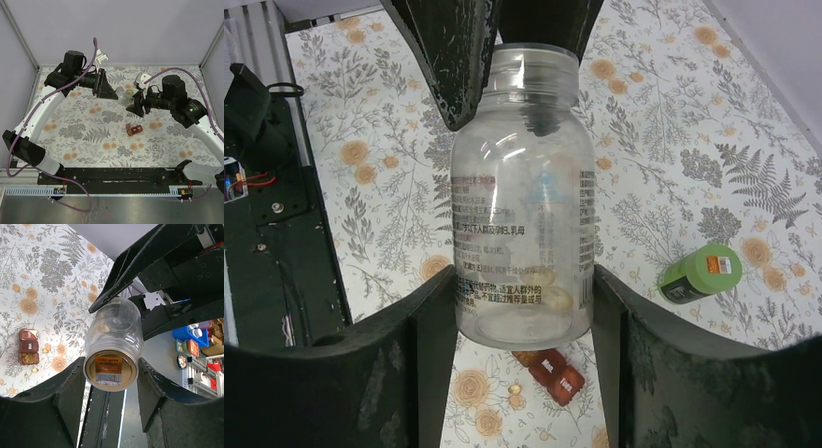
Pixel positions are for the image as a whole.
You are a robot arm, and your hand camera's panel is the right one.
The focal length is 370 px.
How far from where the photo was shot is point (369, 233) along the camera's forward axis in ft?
1.57

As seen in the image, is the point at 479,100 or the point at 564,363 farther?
the point at 564,363

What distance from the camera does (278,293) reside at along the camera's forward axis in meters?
0.45

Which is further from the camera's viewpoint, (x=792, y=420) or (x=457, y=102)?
(x=457, y=102)

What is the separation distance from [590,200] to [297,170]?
50.8cm

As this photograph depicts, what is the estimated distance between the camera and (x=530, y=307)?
0.365ft

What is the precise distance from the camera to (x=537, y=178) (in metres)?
0.11

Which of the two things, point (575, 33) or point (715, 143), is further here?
point (715, 143)

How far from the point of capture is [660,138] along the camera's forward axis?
54.9cm

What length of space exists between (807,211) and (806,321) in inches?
6.29

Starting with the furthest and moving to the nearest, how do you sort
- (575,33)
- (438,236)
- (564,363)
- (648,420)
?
(438,236)
(564,363)
(575,33)
(648,420)

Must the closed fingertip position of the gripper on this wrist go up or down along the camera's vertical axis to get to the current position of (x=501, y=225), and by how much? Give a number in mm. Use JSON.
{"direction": "up", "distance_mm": 20}

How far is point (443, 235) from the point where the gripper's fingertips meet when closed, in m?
0.35

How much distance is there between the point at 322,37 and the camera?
1.944ft

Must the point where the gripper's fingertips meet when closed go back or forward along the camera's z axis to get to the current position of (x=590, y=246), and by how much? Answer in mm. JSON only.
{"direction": "back", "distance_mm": 26}

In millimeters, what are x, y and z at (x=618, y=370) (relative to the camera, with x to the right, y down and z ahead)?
(25, 39, 100)

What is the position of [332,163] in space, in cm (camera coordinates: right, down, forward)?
(-27.5, -9.1, 51.3)

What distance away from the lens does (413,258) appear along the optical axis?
1.547 feet

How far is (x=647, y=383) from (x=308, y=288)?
0.48 meters

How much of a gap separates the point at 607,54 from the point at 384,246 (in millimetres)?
462

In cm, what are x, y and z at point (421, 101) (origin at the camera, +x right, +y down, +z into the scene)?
(-16.0, -19.3, 55.5)

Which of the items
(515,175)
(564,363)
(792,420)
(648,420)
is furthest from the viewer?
(564,363)

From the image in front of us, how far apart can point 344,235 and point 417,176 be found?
0.12 metres

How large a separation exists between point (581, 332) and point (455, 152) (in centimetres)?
7.2

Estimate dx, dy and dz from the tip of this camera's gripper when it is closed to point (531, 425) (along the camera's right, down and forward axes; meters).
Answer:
(0.008, 0.204, 0.262)

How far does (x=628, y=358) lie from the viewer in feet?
0.29

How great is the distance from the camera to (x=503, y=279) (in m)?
0.11
